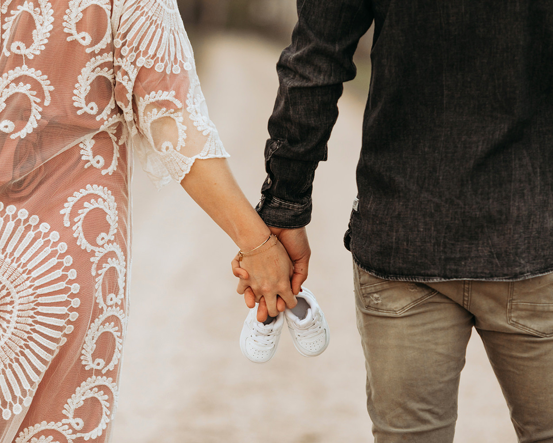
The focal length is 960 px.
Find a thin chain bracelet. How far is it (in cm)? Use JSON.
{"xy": [258, 248], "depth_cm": 137.8}
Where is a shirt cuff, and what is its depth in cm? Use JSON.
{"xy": [284, 212], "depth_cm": 142.3}
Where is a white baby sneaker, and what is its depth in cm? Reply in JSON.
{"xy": [307, 325], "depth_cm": 156.5}
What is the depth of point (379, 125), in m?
1.228
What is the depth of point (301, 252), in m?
1.473
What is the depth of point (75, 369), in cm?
120.6
